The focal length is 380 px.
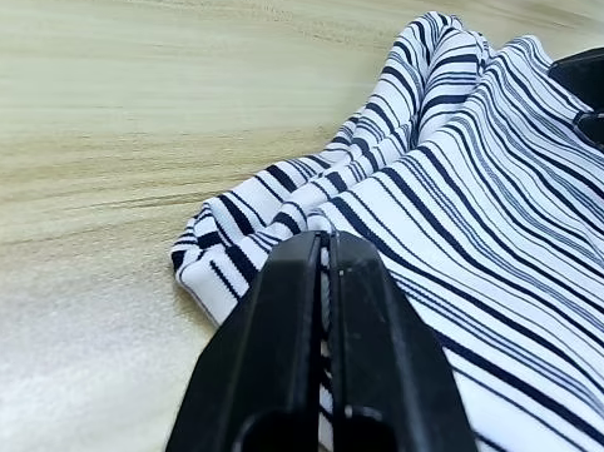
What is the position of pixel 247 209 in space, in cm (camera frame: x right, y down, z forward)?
(-1.6, -0.5, 11.3)

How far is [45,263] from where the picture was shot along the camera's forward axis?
93mm

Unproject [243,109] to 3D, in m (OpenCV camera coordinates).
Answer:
(-0.021, -0.044, 0.144)

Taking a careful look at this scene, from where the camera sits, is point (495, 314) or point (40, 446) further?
point (495, 314)

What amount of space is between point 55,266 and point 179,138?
2.09 inches

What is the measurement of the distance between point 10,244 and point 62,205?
1.5 cm

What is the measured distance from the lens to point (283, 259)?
0.269ft

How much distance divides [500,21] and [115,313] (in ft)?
1.11

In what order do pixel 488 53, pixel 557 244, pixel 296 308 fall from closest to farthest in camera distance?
pixel 296 308
pixel 557 244
pixel 488 53

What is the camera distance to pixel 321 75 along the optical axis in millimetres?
173

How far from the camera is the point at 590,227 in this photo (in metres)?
0.14

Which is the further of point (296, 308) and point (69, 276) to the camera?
point (69, 276)

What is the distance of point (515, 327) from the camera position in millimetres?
103

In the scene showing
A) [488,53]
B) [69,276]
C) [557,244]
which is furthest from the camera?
[488,53]

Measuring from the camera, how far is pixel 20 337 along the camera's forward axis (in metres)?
0.08

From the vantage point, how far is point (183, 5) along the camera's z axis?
16.3 centimetres

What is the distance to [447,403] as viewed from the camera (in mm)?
53

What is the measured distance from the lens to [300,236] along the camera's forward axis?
0.10 metres

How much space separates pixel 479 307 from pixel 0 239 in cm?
12.1

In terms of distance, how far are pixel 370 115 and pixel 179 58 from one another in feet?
0.24

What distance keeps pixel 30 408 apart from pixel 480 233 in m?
0.12

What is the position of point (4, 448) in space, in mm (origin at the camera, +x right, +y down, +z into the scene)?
(-53, 40, 73)

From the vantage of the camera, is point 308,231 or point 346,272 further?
point 308,231
